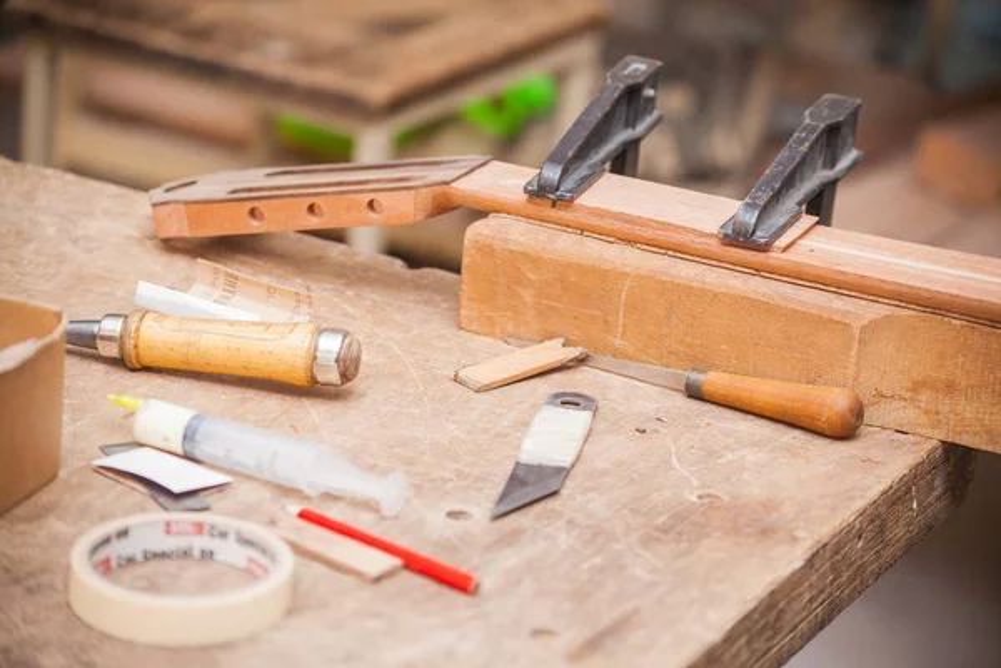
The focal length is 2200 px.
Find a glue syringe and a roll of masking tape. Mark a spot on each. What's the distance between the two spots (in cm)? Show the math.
Glue syringe: pixel (259, 455), depth ~ 104.0 cm
Roll of masking tape: pixel (179, 607), depth ~ 91.1 cm
Offset across the image ~ 5.9 cm
Depth offset = 104.0 - 91.1 = 12.9 cm
Total distance = sqrt(offset across the image**2 + depth offset**2) = sqrt(5.9**2 + 12.9**2) = 14.2 cm
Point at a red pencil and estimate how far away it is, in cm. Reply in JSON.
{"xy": [392, 550], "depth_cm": 98.3}
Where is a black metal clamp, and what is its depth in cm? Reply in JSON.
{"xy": [799, 176], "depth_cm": 123.3}
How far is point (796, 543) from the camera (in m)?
1.01
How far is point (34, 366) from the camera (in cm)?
98.7
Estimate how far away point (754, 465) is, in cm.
108.6
